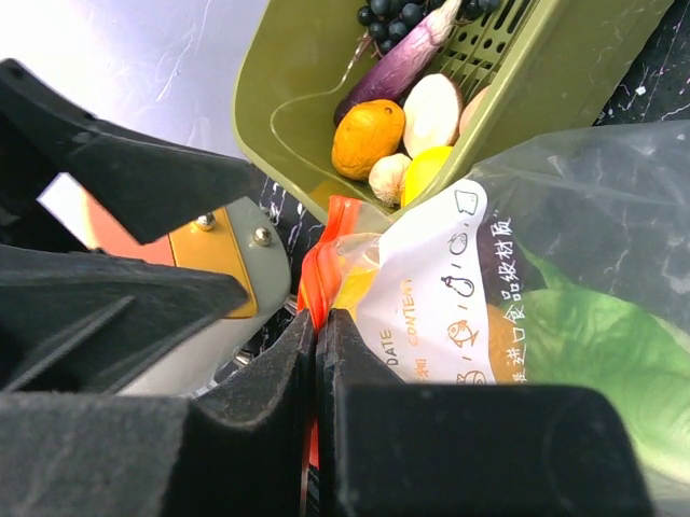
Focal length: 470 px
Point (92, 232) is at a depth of 41.9 cm.
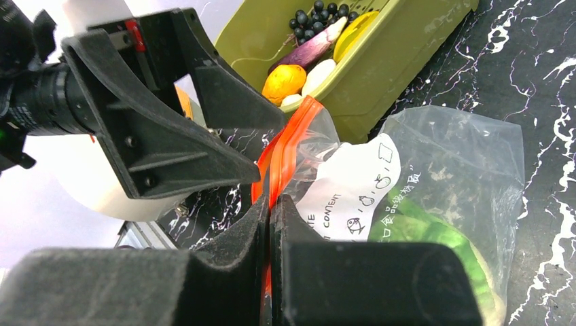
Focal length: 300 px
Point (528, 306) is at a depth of 28.1 cm.
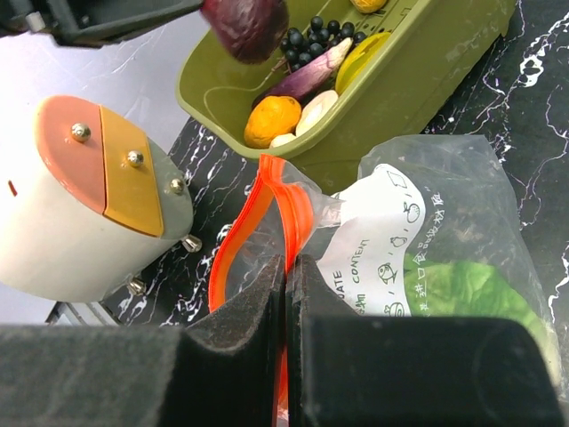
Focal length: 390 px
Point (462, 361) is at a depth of 3.1 cm.
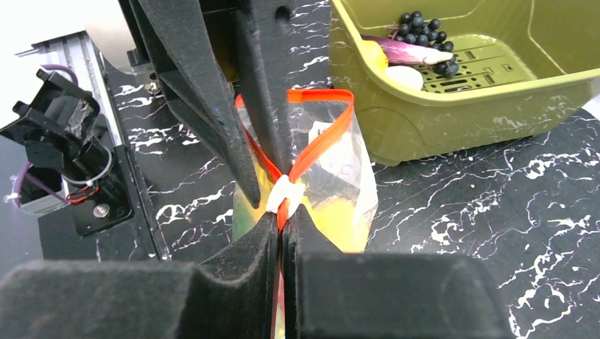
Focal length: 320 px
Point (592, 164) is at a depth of 48.4 cm.
